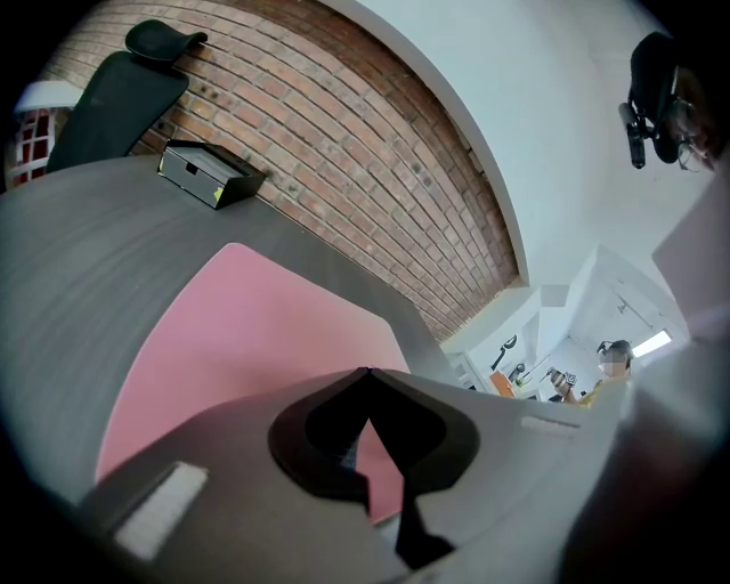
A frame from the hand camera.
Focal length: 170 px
### What's the additional depth of the spot at pixel (448, 368) compared with the spot at pixel (342, 159)?
Around 8.7cm

### Taking the spot at pixel (438, 413) as the closer one, how much farther is the spot at pixel (378, 334)?
Around 35.9cm

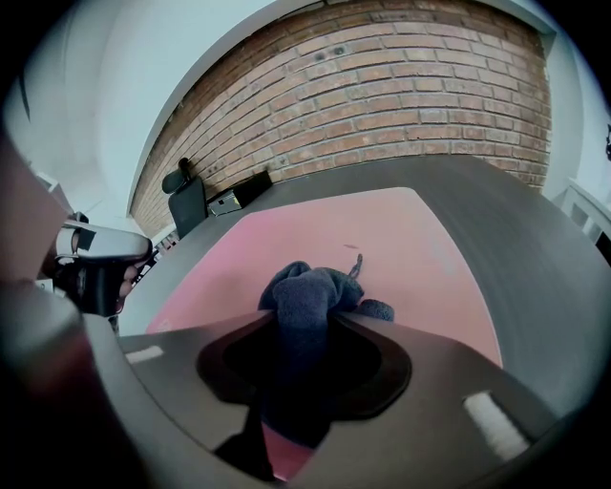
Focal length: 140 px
### What's the additional depth of the spot at pixel (243, 120) compared with the spot at pixel (280, 302)?
Around 42.8cm

### Taking the spot at pixel (422, 270) as the closer one, how much farther is the spot at pixel (258, 202)?
Around 39.6cm

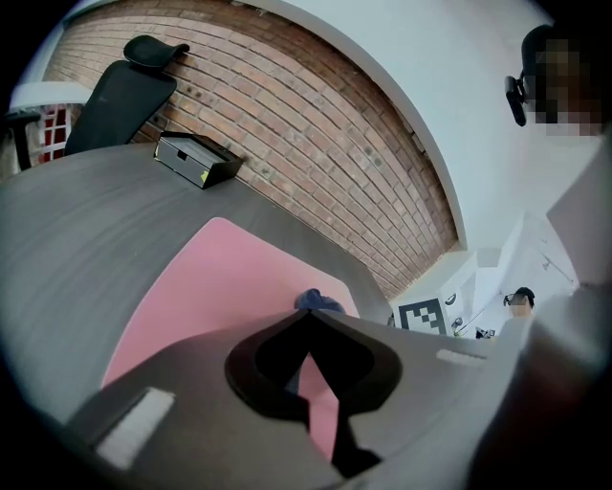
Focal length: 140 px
### What's the additional depth of the spot at pixel (344, 251) compared with the spot at pixel (271, 250)?
Around 44.5cm

### Taking the spot at pixel (280, 232) as the closer one, how much farther is the spot at pixel (419, 269)?
Around 55.5cm

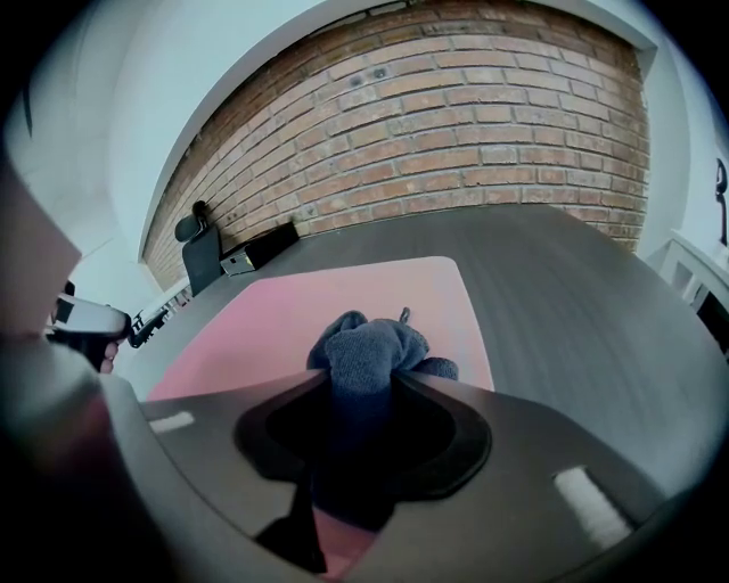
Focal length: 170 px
### What's the additional depth of the spot at pixel (337, 141) compared with the spot at pixel (437, 302)?
Around 26.4cm

### Taking the spot at pixel (240, 330) as the closer one, how much farther is the spot at pixel (411, 198)?
Around 25.4cm

